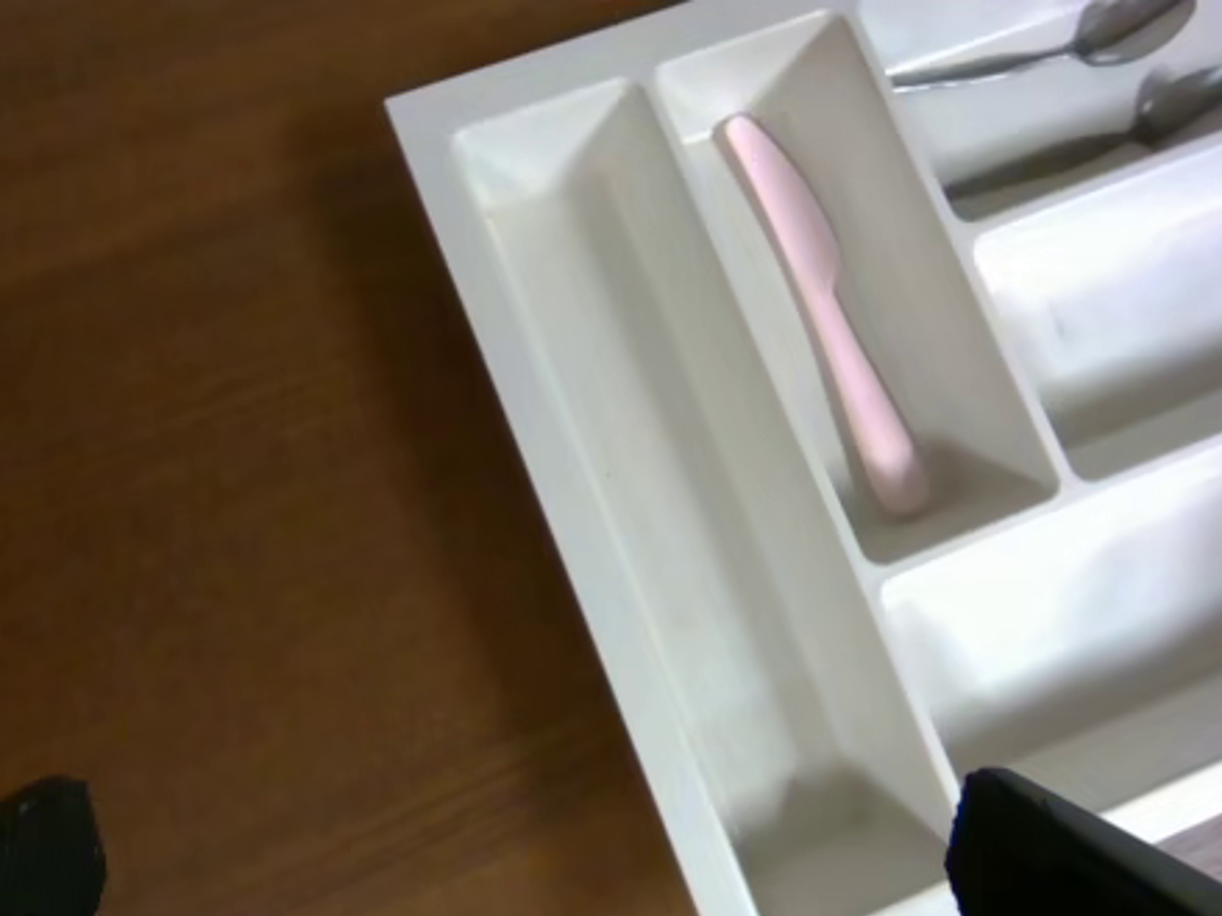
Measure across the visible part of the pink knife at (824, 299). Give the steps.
Real span ≈ 17.4 cm
Edge pixels: (750, 120), (914, 513)
Apparent span = √((914 - 750)² + (513 - 120)²) = 426 px
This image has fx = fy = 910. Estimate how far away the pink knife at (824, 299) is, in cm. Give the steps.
Depth = focal length × real span / apparent span = 910 × 17.4 / 426 = 37.2 cm
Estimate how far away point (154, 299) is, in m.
0.358
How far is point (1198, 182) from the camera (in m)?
0.356
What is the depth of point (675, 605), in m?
0.349
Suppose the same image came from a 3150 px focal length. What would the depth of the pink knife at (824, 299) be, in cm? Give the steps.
Depth = focal length × real span / apparent span = 3150 × 17.4 / 426 = 128.7 cm
